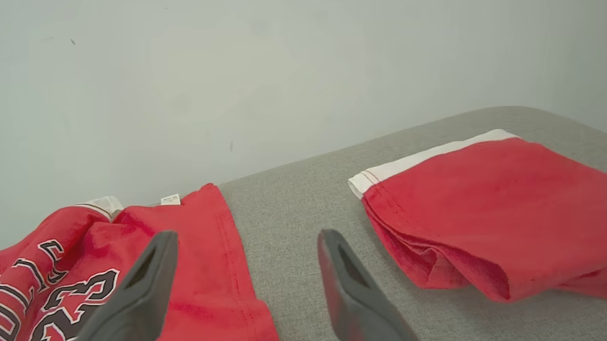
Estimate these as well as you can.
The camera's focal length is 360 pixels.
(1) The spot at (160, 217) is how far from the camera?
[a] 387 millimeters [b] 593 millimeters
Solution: a
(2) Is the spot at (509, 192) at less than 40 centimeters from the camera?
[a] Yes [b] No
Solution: a
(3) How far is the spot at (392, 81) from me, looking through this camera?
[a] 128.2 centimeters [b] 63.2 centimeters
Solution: b
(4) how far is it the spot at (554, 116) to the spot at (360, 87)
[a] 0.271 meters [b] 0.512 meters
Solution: a
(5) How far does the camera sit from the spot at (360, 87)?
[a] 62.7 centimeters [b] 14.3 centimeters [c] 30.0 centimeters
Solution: a
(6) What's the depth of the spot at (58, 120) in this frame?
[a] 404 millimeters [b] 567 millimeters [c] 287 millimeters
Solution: b
